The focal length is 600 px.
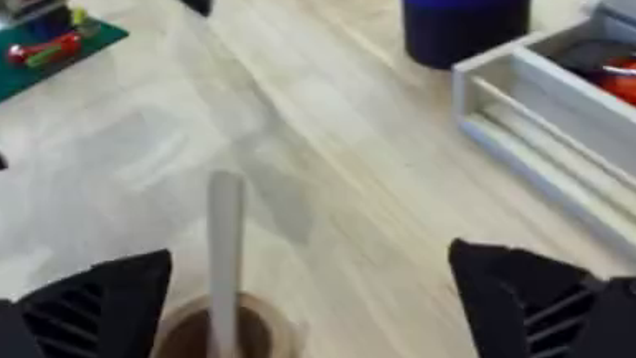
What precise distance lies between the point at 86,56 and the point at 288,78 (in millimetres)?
224

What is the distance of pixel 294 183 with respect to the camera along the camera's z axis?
0.373 m

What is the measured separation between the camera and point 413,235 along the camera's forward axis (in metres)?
0.322

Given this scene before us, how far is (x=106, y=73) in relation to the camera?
0.542 metres

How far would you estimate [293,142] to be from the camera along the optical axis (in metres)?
0.408

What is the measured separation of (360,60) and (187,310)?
11.83 inches

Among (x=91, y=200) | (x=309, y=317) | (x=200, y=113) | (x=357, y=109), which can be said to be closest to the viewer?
(x=309, y=317)

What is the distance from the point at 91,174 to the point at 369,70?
21.8 centimetres

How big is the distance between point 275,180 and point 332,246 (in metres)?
0.073

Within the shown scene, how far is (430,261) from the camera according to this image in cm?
30.6

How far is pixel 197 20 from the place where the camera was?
0.599 m

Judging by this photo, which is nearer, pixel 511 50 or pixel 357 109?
pixel 511 50

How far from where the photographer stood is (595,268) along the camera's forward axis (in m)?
0.285

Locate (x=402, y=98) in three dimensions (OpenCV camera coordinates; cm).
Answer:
(5.9, -5.7, 42.7)

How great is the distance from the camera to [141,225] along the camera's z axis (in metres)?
0.368

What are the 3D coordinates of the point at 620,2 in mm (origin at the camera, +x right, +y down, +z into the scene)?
(181, -106, 369)

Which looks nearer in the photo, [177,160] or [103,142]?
[177,160]

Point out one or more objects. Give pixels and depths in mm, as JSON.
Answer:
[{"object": "spoon", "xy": [223, 282], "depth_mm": 226}, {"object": "white tray", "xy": [630, 142], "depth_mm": 307}]
